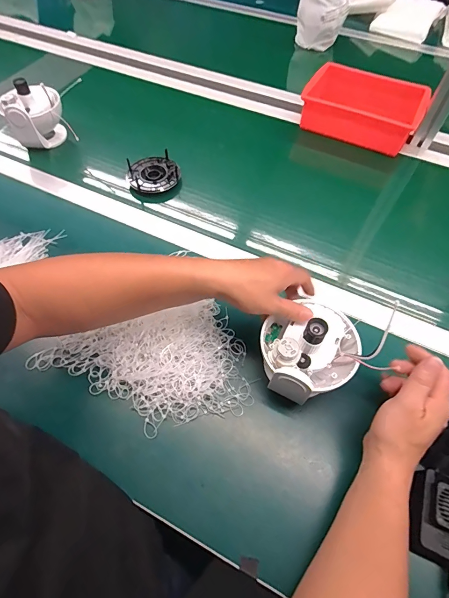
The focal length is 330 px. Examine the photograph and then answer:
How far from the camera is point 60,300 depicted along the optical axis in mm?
342

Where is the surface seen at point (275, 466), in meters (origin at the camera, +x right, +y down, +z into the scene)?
(0.061, 0.200, 0.396)

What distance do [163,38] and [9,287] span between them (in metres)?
1.376

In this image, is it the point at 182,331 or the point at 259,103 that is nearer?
the point at 182,331

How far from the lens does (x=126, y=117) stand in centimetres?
81.0

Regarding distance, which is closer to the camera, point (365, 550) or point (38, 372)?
point (365, 550)

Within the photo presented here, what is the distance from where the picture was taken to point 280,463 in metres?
0.397

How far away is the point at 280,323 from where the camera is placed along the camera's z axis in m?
0.428

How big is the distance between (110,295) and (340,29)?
1.036m

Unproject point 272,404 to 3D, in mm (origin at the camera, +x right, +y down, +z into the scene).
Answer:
(62, 137, 433)

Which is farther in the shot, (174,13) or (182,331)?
(174,13)

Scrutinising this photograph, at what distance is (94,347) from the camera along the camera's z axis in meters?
0.454

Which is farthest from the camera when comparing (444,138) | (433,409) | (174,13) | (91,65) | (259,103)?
(174,13)

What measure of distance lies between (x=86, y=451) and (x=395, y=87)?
2.956 feet

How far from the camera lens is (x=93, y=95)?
0.792 m

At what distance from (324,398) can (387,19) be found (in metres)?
1.149

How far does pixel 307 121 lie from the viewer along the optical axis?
724 mm

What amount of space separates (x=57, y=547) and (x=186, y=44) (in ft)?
5.174

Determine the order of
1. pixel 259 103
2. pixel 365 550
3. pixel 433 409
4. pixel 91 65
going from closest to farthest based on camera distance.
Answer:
pixel 365 550, pixel 433 409, pixel 259 103, pixel 91 65

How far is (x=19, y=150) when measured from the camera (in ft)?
2.357

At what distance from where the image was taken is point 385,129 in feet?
2.192

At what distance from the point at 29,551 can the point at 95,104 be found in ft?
2.849

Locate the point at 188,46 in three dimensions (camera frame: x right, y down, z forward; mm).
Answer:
(-141, -991, 1304)
